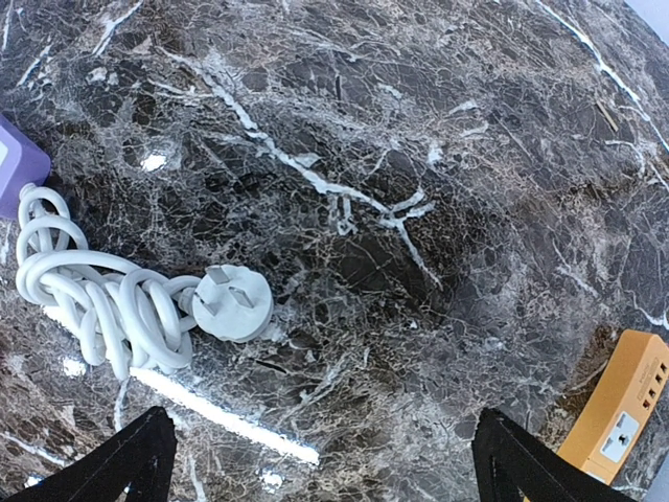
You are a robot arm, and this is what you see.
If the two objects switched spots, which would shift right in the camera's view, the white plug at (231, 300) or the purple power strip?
the purple power strip
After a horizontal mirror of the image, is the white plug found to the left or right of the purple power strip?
left
